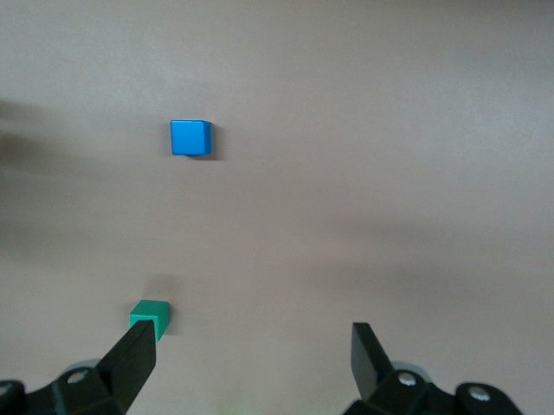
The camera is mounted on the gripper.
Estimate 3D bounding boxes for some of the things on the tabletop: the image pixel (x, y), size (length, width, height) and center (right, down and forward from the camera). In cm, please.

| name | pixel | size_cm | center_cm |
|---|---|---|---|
| blue cube | [189, 137] | [5.2, 4.7, 4.9] | [-12.6, -10.5, 50.7] |

